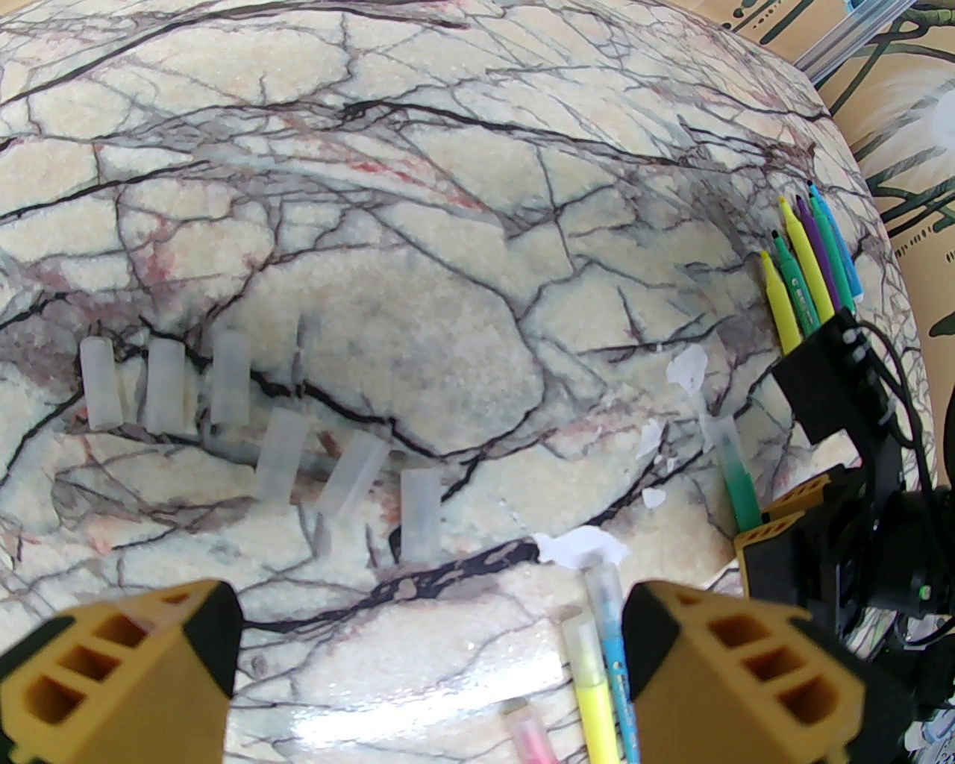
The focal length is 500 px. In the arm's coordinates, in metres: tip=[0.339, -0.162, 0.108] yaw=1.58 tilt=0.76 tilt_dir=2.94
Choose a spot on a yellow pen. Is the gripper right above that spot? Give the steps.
Yellow pen: pixel (582, 640)
Going straight down, the gripper lands at: (357, 548)
Offset right in the picture ≈ 0.098 m
Offset up in the picture ≈ -0.049 m
Picture right, in the arm's axes = (cos(yaw), sin(yaw)) = (cos(1.58), sin(1.58)) = (-0.009, 1.000)
Picture up, in the arm's axes = (-sin(yaw), cos(yaw)) = (-1.000, -0.009)
Move = offset right × picture right + offset up × picture up = 0.098 × (-0.009, 1.000) + (-0.049) × (-1.000, -0.009) = (0.048, 0.098) m
Goal = tip + move = (0.339, -0.162) + (0.048, 0.098) = (0.387, -0.064) m
Distance to move = √(0.048² + 0.098²) = 0.109 m
Lined up (within 0.02 m)? 0.109 ≥ 0.02, so no
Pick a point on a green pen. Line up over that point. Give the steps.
Green pen: pixel (791, 271)
Going straight down, the gripper lands at: (357, 548)
Offset right in the picture ≈ 0.297 m
Offset up in the picture ≈ 0.159 m
Picture right, in the arm's axes = (cos(yaw), sin(yaw)) = (cos(1.58), sin(1.58)) = (-0.009, 1.000)
Picture up, in the arm's axes = (-sin(yaw), cos(yaw)) = (-1.000, -0.009)
Move = offset right × picture right + offset up × picture up = 0.297 × (-0.009, 1.000) + 0.159 × (-1.000, -0.009) = (-0.162, 0.296) m
Goal = tip + move = (0.339, -0.162) + (-0.162, 0.296) = (0.177, 0.134) m
Distance to move = √((-0.162)² + 0.296²) = 0.337 m
Lined up already (within 0.02 m)? 0.337 ≥ 0.02, so no
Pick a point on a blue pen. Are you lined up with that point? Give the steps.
Blue pen: pixel (601, 579)
Going straight down, the gripper lands at: (357, 548)
Offset right in the picture ≈ 0.107 m
Offset up in the picture ≈ -0.020 m
Picture right, in the arm's axes = (cos(yaw), sin(yaw)) = (cos(1.58), sin(1.58)) = (-0.009, 1.000)
Picture up, in the arm's axes = (-sin(yaw), cos(yaw)) = (-1.000, -0.009)
Move = offset right × picture right + offset up × picture up = 0.107 × (-0.009, 1.000) + (-0.020) × (-1.000, -0.009) = (0.019, 0.107) m
Goal = tip + move = (0.339, -0.162) + (0.019, 0.107) = (0.358, -0.055) m
Distance to move = √(0.019² + 0.107²) = 0.109 m
Lined up (within 0.02 m)? 0.109 ≥ 0.02, so no
